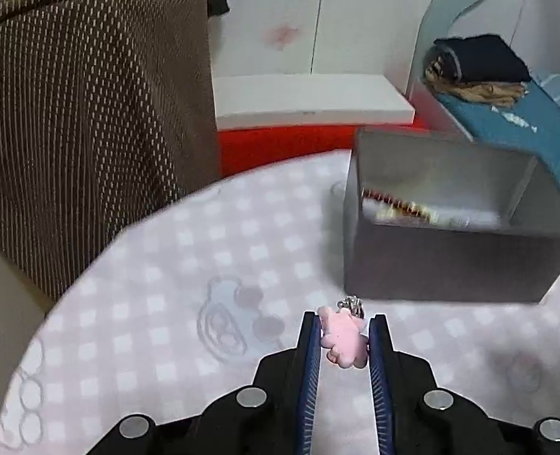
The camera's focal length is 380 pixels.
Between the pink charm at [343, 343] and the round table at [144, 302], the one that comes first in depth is the pink charm.
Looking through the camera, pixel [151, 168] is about 566 mm away.
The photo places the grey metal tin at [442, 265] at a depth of 197 mm.
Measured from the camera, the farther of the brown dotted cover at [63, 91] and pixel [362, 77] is pixel [362, 77].
